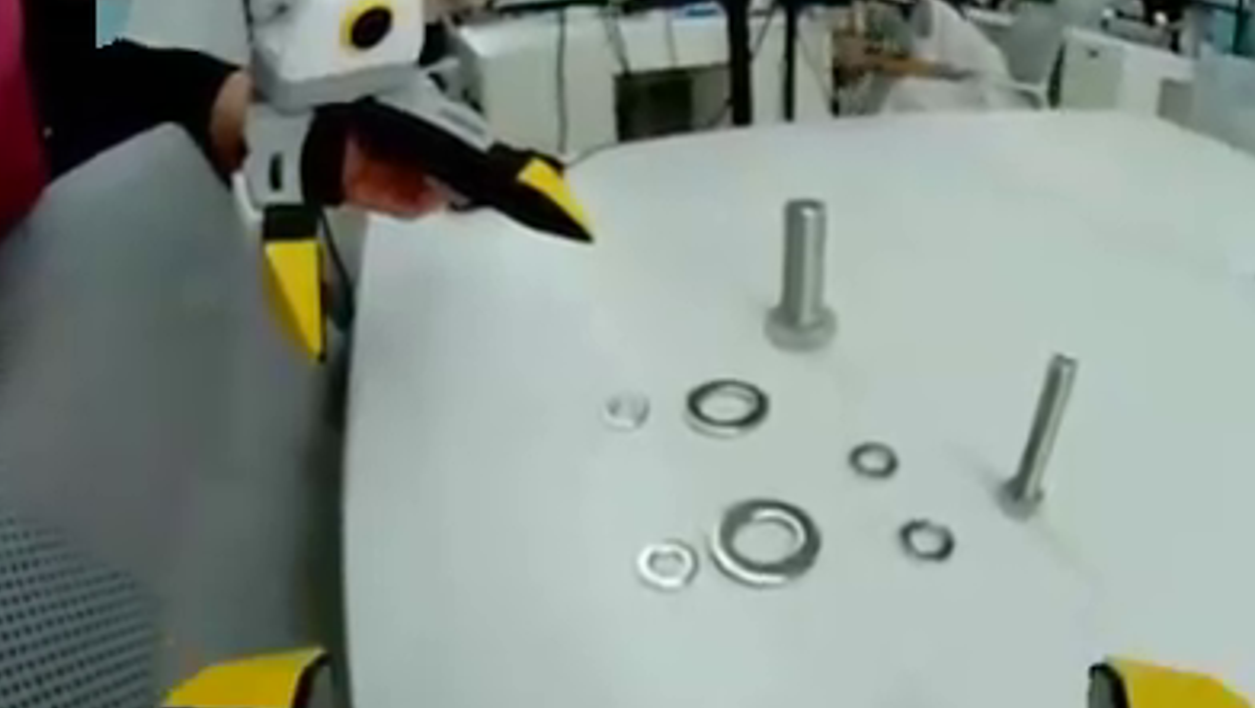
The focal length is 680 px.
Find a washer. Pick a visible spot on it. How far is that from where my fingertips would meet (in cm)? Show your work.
Where the fingertips would meet: at (703, 684), depth: about 12.5 cm
Washer: at (763, 510), depth: about 23.1 cm
Ahead = object depth - fingertip depth = 23.1 - 12.5 = 10.6 cm
Right of the fingertips: about 2.4 cm
Down from the fingertips: about -1.4 cm
Total distance = sqrt(ahead^2 + right^2 + down^2) = sqrt(10.6^2 + 2.4^2 + (-1.4)^2) = 11.0 cm
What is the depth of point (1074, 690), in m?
0.158
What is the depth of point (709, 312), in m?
0.355
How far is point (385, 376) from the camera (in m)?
0.317
